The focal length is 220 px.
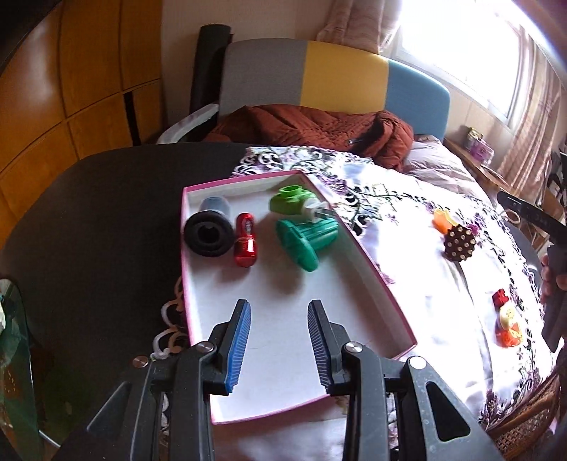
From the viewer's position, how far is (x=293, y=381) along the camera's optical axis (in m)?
0.164

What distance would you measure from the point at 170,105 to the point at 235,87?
1.998ft

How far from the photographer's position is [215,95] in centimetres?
85.1

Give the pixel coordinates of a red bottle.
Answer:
[245,245]

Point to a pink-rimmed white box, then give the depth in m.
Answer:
(331, 301), 0.219 m

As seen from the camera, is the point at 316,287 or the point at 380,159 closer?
the point at 316,287

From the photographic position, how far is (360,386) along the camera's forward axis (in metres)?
0.056

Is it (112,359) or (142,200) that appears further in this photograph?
(142,200)

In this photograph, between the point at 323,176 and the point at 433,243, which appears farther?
the point at 323,176

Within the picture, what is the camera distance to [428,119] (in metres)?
0.727

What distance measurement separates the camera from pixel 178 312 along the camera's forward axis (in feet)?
0.652

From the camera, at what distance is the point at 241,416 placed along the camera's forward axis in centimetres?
13.9

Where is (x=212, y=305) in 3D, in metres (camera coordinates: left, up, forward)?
(0.066, -0.058, 0.207)

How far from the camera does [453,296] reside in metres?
0.234

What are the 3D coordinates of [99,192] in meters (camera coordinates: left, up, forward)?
(0.385, 0.119, 0.340)

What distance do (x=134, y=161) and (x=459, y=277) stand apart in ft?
2.354

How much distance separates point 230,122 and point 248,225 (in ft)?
2.284

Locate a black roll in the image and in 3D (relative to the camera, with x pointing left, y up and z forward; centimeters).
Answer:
[209, 232], at (7.6, 1.7, 23.1)

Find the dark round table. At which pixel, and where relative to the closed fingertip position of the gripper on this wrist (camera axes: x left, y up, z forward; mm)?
(106, 213), offset (307, 97, 167)

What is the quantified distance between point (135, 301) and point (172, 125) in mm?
1418

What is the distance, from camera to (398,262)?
263 mm
